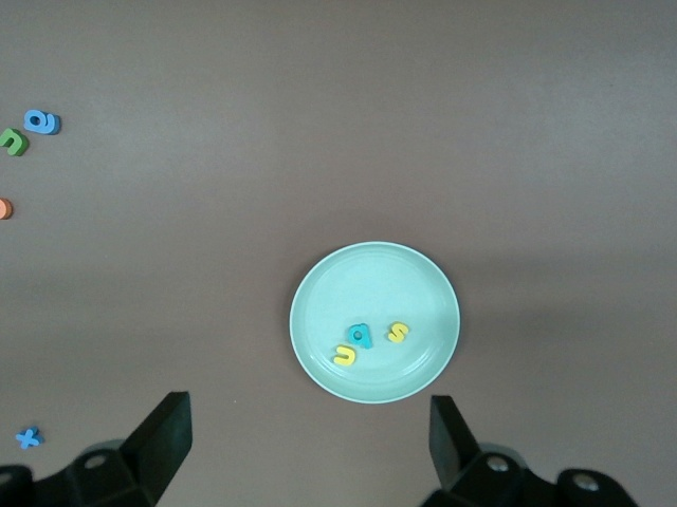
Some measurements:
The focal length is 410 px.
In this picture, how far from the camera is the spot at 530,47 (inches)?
about 17.7 inches
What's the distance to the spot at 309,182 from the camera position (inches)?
about 18.7 inches
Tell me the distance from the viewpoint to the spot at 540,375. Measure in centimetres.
about 51.3 centimetres
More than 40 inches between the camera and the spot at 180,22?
no
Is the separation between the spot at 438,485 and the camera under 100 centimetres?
yes
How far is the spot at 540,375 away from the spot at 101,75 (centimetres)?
about 63.2 centimetres
